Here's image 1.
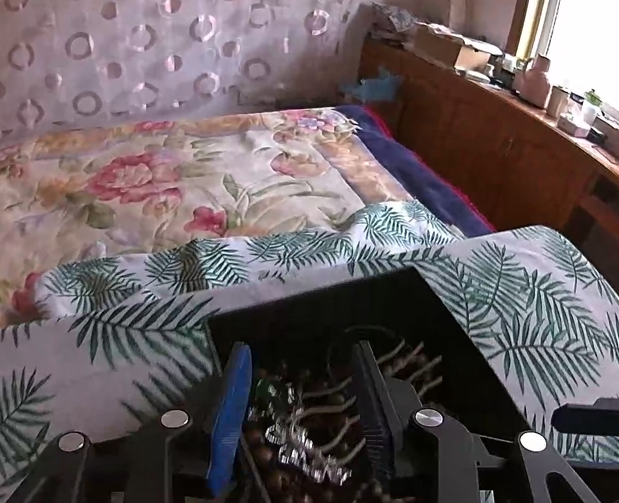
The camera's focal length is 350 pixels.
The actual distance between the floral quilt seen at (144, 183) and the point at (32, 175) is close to 0.381 m.
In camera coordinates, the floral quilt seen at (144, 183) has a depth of 0.825 m.
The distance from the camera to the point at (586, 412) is 0.112 m.
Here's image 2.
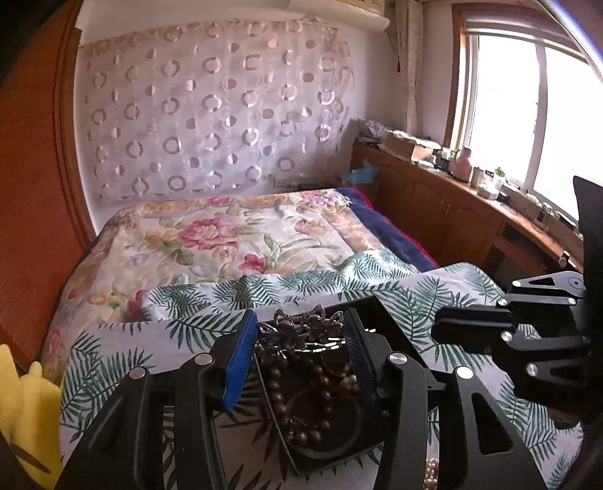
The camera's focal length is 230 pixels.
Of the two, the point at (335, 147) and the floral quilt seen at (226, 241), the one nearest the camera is the floral quilt seen at (226, 241).
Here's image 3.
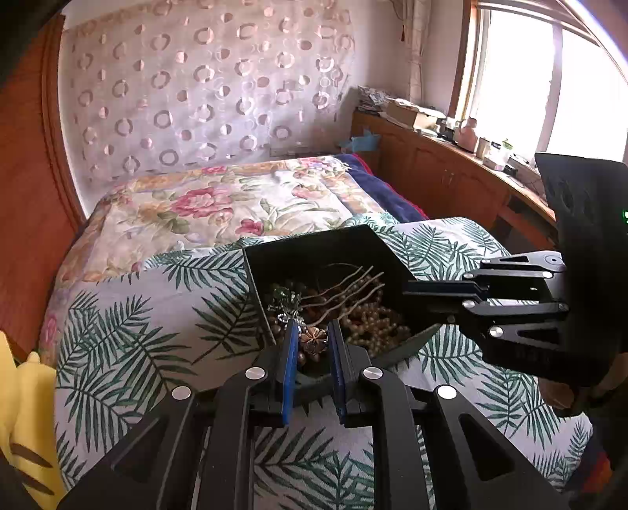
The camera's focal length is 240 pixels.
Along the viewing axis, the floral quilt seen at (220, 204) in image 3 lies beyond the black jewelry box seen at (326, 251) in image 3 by 0.642 m.
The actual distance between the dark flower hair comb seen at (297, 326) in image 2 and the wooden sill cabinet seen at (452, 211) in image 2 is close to 1.395 m.
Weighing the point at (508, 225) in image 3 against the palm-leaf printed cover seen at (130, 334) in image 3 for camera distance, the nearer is the palm-leaf printed cover seen at (130, 334) in image 3.
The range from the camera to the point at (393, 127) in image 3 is 1.506 m.
